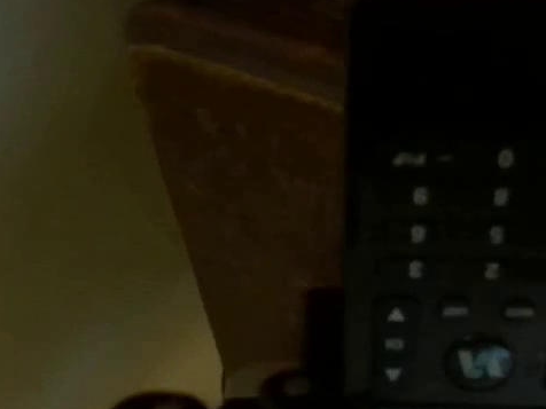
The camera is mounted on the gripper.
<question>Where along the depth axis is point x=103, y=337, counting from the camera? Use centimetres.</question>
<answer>61.6 cm</answer>
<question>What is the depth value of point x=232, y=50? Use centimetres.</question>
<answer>26.0 cm</answer>
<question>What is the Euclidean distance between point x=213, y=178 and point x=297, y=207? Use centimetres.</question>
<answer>4.2 cm</answer>
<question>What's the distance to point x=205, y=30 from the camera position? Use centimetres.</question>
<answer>26.1 cm</answer>
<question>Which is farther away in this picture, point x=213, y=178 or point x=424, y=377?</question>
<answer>Point x=213, y=178</answer>
